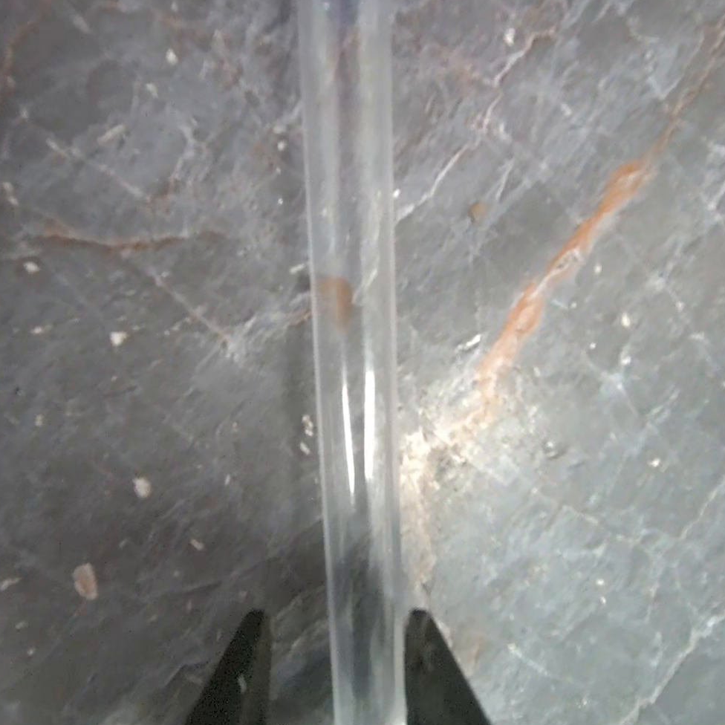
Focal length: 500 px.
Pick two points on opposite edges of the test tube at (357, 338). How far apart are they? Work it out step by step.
Actual span ≈ 1.6 cm
Endpoints: (314, 340), (395, 338)
Span in the image = √((395 − 314)² + (340 − 338)²) = 81 px
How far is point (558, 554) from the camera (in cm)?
10.7
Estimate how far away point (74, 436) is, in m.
0.087
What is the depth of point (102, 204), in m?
0.084
